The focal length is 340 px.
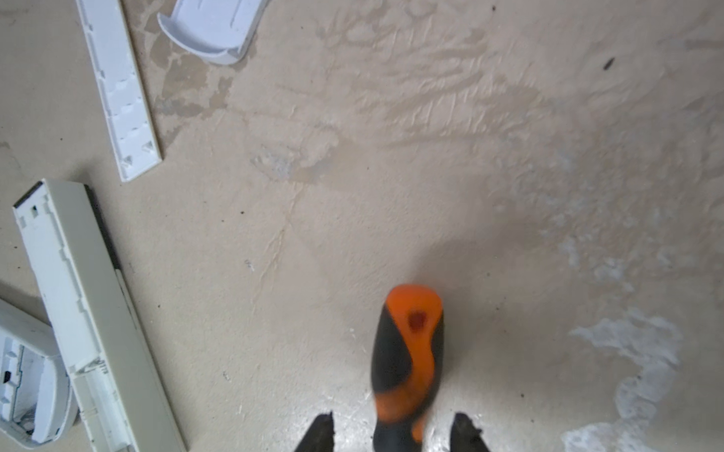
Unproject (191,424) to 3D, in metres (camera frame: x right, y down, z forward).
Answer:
(-0.087, 0.096, 0.176)

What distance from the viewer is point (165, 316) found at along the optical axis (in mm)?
185

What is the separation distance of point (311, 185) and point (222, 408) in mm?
113

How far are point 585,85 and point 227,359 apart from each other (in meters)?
0.190

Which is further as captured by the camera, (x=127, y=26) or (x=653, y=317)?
(x=127, y=26)

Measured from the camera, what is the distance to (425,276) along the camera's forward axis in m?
0.135

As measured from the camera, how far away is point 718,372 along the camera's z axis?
0.097 meters

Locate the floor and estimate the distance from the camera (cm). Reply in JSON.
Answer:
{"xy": [351, 423], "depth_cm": 14.4}

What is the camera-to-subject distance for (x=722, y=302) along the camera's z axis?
0.321ft

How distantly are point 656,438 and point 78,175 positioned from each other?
303 mm

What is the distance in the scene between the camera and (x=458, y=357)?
0.420ft

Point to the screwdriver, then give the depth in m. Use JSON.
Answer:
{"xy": [408, 366], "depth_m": 0.107}

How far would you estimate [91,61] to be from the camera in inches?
8.24

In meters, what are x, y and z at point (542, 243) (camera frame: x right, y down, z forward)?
(0.067, 0.006, 0.119)

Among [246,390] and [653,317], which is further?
[246,390]

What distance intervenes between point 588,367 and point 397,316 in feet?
0.234

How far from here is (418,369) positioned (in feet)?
0.352

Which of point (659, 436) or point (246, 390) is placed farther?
point (246, 390)

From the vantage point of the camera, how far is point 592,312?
0.112m
